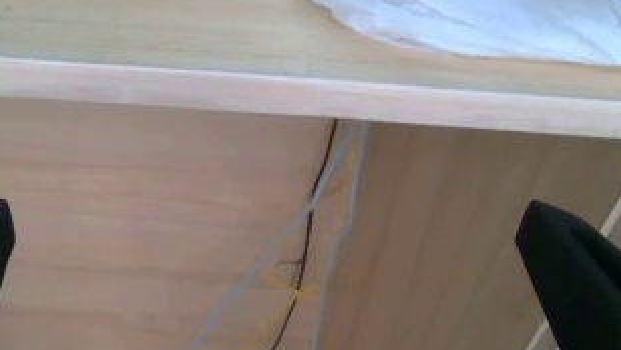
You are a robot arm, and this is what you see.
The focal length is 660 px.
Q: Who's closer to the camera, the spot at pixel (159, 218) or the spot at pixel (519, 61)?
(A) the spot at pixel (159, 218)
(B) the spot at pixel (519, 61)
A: B
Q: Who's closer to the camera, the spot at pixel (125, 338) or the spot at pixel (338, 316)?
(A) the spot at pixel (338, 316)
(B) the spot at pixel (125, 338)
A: A
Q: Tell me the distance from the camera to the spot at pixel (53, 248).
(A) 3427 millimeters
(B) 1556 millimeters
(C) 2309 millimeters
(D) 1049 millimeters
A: D
